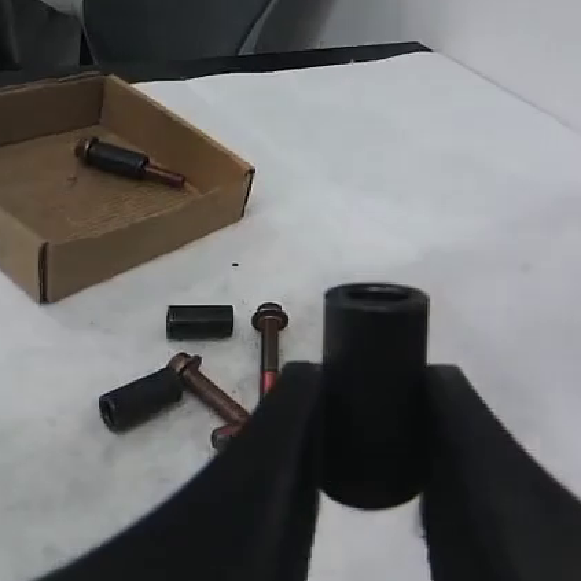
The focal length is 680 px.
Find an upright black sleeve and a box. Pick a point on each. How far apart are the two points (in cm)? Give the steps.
Upright black sleeve: at (374, 400), depth ≈ 10.6 cm
Box: at (7, 260), depth ≈ 35.9 cm
Difference in the image plane ≈ 18.9 cm
Depth difference = 35.9 − 10.6 = 25.3 cm
Straight-line distance = √(difference in the image plane² + depth difference²) = √(18.9² + 25.3²) = 31.6 cm
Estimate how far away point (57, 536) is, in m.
0.26
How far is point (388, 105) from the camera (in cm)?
68.2
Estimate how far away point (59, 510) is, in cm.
27.1
